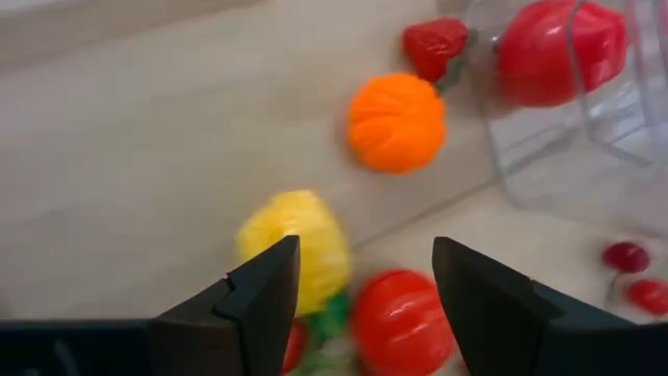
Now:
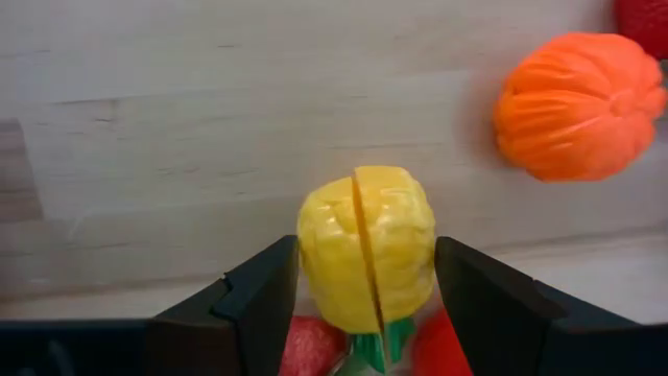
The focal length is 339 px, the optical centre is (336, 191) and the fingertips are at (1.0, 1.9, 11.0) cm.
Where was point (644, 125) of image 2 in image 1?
[436, 124]
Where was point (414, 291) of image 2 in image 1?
[333, 275]
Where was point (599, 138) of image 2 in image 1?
[410, 140]
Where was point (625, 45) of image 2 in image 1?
[405, 78]
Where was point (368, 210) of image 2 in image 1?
[288, 227]
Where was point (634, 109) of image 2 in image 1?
[423, 117]
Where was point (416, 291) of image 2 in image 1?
[334, 275]
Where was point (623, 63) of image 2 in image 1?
[407, 90]
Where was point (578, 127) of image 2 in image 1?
[395, 137]
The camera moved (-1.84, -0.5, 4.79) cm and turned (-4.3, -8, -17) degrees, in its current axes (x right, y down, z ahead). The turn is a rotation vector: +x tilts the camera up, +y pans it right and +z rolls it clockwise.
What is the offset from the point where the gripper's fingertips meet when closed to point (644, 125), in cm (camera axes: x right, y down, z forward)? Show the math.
In image 1: (436, 124)
Lens distortion: small
Without the rotation = (436, 124) rotated by (4.3, 8, 17) degrees = (512, 135)
Parallax in x = 512 - 644 = -132 px
Pixels from centre = 512 - 336 = 176 px
Depth = (focal length · move right - pixels from centre · move ahead) / parallax = (339 · (-1.84) - 176 · 4.79) / (-132) = (-623.76 - 843.04) / (-132) = -1466.8 / (-132) = 11.1 cm
Right of the camera = (x - centre x) · depth / focal length = (644 - 336) · 11.1 / 339 = 10.1 cm
Down from the camera = (y - centre y) · depth / focal length = (125 - 191) · 11.1 / 339 = -2.2 cm
From the fingertips = (right, down, depth) - fingertips = (10.1, -2.2, 11.1) - (1.0, 1.9, 11.0) = (9.1, -4.1, 0.1) cm
Between the fingers? no
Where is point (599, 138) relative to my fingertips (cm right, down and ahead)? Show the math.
In image 1: (410, 140)
Lens distortion: small
Without the rotation = (410, 140) rotated by (4.3, 8, 17) degrees = (479, 144)
Parallax in x = 479 - 599 = -120 px
Pixels from centre = 479 - 336 = 143 px
Depth = (focal length · move right - pixels from centre · move ahead) / parallax = (339 · (-1.84) - 143 · 4.79) / (-120) = (-623.76 - 684.97) / (-120) = -1308.73 / (-120) = 10.9 cm
Right of the camera = (x - centre x) · depth / focal length = (599 - 336) · 10.9 / 339 = 8.5 cm
Down from the camera = (y - centre y) · depth / focal length = (138 - 191) · 10.9 / 339 = -1.7 cm
From the fingertips = (right, down, depth) - fingertips = (8.5, -1.7, 10.9) - (1.0, 1.9, 11.0) = (7.5, -3.6, -0.1) cm
Between the fingers? no
